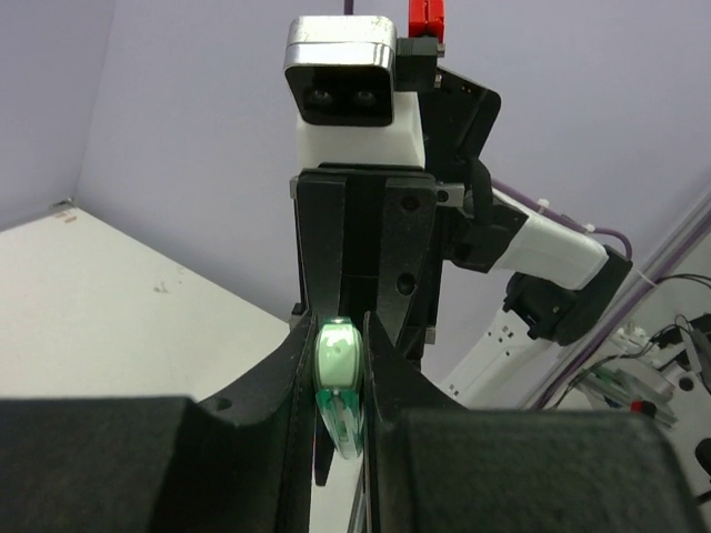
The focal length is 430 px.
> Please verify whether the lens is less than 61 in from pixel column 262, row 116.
yes
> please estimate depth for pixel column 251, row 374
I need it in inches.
The camera is 3.7 in from pixel column 251, row 374.
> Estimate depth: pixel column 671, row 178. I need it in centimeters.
Estimated at 68.1 cm.
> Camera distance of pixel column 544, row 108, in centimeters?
Close to 67.5 cm.
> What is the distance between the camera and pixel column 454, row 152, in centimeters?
Roughly 25.3 cm from the viewpoint.
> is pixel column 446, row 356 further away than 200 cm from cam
no
